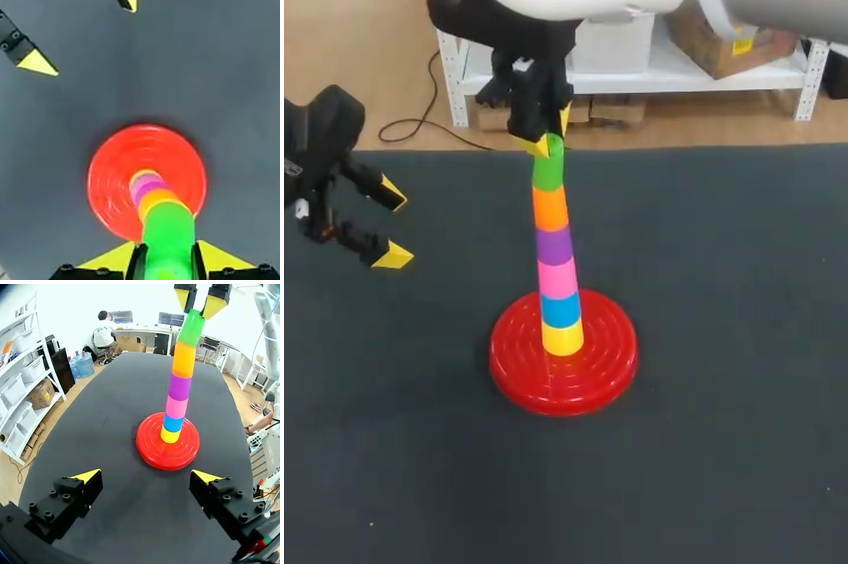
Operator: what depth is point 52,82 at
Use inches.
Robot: 15.6
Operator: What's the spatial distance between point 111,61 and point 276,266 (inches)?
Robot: 17.2
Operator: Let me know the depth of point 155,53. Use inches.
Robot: 15.6
